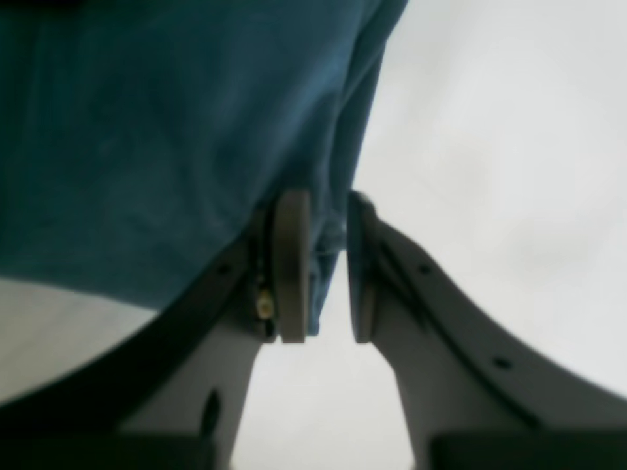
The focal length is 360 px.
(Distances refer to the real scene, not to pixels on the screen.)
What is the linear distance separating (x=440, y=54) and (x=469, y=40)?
16mm

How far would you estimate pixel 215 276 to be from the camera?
0.08m

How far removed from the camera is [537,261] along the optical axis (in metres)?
0.17

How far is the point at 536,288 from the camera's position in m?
0.17

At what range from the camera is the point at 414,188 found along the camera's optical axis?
0.575 feet

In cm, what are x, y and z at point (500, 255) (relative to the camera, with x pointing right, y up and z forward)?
(9.2, -1.0, 17.3)

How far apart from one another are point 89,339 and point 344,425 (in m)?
0.14

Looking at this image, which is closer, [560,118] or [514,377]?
[514,377]

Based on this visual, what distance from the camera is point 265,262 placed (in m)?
0.09

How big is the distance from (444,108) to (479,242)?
69 mm

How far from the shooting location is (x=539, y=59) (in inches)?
6.89

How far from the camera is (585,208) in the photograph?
0.558ft

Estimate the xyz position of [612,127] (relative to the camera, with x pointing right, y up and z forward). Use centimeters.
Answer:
(14.9, 5.3, 17.1)

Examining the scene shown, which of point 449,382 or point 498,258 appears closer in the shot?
point 449,382

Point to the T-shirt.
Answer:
[102, 130]

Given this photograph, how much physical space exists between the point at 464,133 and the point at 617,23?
3.85 inches

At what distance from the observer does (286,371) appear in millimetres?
184

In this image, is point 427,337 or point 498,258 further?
point 498,258
